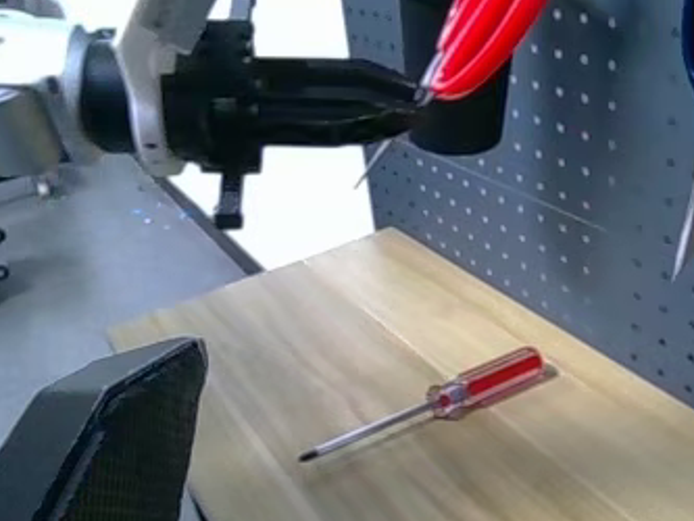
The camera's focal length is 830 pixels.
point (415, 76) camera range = 477 mm.
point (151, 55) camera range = 337 mm.
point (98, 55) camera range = 361 mm.
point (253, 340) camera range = 661 mm.
